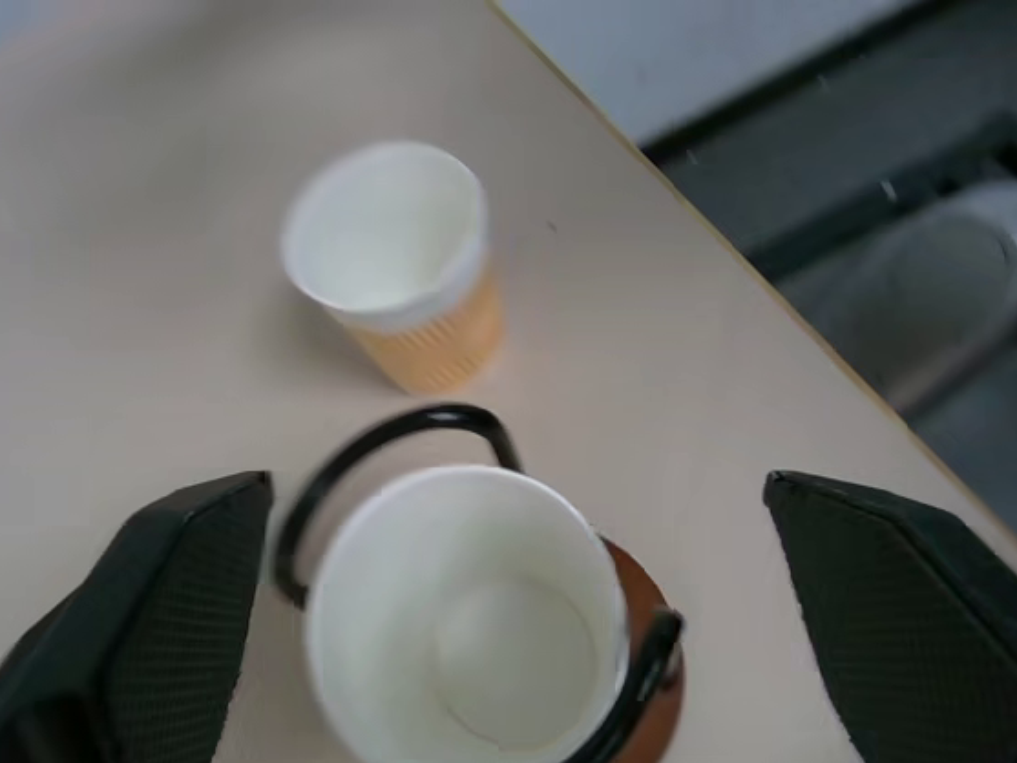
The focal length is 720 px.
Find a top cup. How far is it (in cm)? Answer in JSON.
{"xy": [386, 236], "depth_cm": 26.3}
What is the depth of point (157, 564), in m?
0.069
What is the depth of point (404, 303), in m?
0.241
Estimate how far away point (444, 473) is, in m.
0.187
